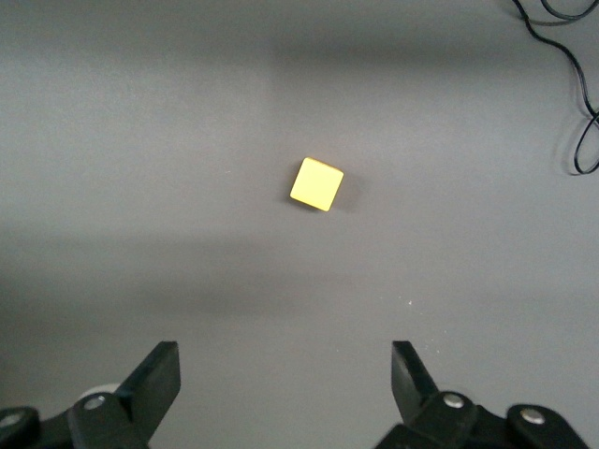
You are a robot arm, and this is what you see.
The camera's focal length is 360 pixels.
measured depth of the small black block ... no small black block in view
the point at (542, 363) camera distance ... 52.2 centimeters
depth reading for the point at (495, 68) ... 44.6 centimeters
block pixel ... (315, 185)
